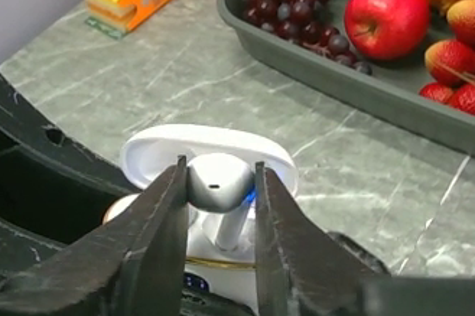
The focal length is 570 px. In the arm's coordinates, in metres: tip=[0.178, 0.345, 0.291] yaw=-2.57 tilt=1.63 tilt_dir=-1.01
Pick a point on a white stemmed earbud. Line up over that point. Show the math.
White stemmed earbud: at (221, 179)
Going straight down, the gripper lands at: (226, 197)
Gap right in the picture: about 0.000 m
Gap up in the picture: about 0.005 m
Picture right, in the arm's axes = (cos(yaw), sin(yaw)) = (cos(-2.57), sin(-2.57)) = (-0.841, -0.541)
Picture up, in the arm's axes = (-sin(yaw), cos(yaw)) = (0.541, -0.841)
Move = gap right * picture right + gap up * picture up = 0.000 * (-0.841, -0.541) + 0.005 * (0.541, -0.841) = (0.003, -0.004) m
New position = tip + move = (0.178, 0.345) + (0.003, -0.004) = (0.181, 0.341) m
Distance to move = sqrt(0.003^2 + (-0.004)^2) = 0.005 m
Already lined up (within 0.02 m)? 0.005 < 0.02, so yes
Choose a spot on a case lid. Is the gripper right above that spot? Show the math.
Case lid: at (158, 146)
Going straight down, the gripper lands at: (226, 197)
Gap right in the picture: about -0.023 m
Gap up in the picture: about 0.025 m
Picture right, in the arm's axes = (cos(yaw), sin(yaw)) = (cos(-2.57), sin(-2.57)) = (-0.841, -0.541)
Picture up, in the arm's axes = (-sin(yaw), cos(yaw)) = (0.541, -0.841)
Move = gap right * picture right + gap up * picture up = -0.023 * (-0.841, -0.541) + 0.025 * (0.541, -0.841) = (0.033, -0.009) m
New position = tip + move = (0.178, 0.345) + (0.033, -0.009) = (0.211, 0.336) m
Distance to move = sqrt(0.033^2 + (-0.009)^2) = 0.034 m
Lined up (within 0.02 m)? 0.034 >= 0.02, so no
